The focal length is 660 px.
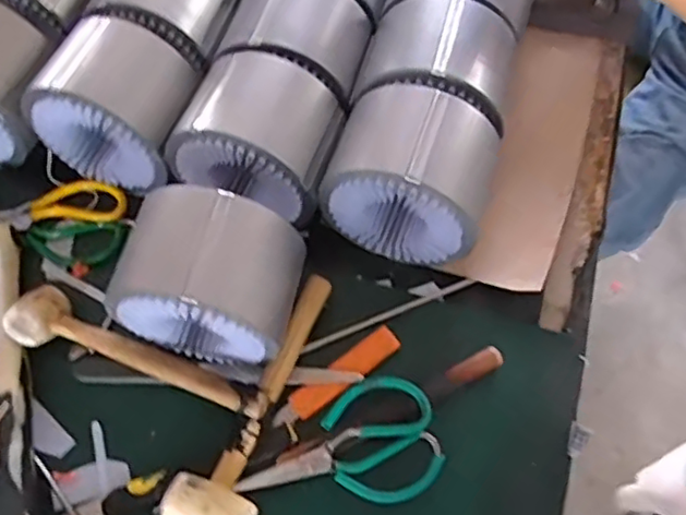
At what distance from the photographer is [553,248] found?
0.71m

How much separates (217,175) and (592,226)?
40.9 centimetres

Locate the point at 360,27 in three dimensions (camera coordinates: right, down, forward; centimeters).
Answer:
(1.9, -25.0, 71.5)

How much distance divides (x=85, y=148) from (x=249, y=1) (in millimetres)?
236

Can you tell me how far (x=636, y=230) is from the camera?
41.04 inches

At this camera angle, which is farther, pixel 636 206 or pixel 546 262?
pixel 636 206

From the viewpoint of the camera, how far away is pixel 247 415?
0.58m

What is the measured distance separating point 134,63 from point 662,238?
4.496 ft

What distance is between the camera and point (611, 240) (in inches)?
40.96

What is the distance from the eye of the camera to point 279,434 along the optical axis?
61.2cm

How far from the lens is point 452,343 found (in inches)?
25.64

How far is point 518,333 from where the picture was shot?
657 millimetres

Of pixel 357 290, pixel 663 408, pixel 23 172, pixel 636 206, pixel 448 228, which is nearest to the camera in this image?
pixel 448 228

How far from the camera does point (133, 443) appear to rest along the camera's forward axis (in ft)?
2.04

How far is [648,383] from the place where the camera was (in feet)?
4.74

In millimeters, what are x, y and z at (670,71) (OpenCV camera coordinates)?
(559, -318, 1122)

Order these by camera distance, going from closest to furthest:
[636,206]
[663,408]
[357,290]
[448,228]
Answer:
[448,228] < [357,290] < [636,206] < [663,408]

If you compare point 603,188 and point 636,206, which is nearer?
point 603,188

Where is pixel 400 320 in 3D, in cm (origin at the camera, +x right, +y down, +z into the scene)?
(5.8, 6.3, 66.2)

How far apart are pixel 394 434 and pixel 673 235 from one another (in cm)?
126.5

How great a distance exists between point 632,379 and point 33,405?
124.4 cm

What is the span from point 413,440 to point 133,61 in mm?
445

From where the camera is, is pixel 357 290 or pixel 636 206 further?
pixel 636 206
